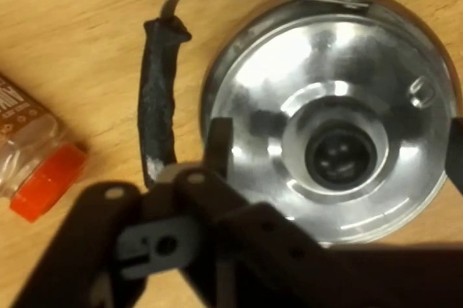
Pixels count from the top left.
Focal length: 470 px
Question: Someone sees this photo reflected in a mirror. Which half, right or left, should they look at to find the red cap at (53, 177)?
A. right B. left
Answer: A

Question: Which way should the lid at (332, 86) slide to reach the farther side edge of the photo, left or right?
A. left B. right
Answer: A

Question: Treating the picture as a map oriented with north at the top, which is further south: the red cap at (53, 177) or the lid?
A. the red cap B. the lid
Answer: A

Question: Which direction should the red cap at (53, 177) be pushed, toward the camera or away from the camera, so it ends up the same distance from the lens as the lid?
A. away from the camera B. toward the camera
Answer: B

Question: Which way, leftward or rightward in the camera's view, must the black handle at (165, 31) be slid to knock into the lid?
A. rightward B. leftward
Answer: A

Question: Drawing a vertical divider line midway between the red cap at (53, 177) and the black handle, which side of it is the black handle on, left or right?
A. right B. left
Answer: A

